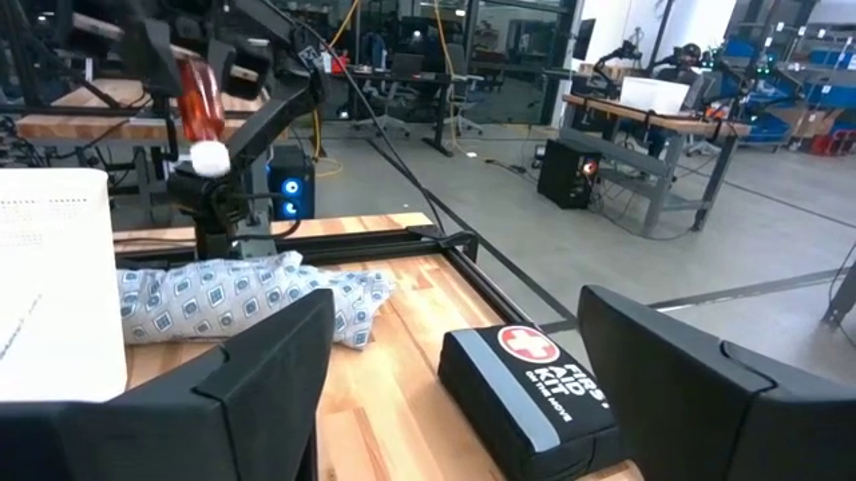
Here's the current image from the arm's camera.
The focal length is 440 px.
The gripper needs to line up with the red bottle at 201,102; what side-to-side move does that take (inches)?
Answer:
left by 8.4 in
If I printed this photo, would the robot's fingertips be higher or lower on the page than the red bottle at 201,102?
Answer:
lower
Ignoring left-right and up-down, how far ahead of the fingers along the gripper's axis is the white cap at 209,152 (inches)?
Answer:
11.0 in
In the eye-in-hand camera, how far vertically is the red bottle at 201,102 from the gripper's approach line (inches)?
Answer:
up by 1.3 in
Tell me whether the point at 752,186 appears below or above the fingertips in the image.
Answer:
above
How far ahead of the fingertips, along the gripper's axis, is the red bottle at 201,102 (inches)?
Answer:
12.1 in
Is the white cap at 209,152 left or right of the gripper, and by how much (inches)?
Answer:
left by 7.8 in
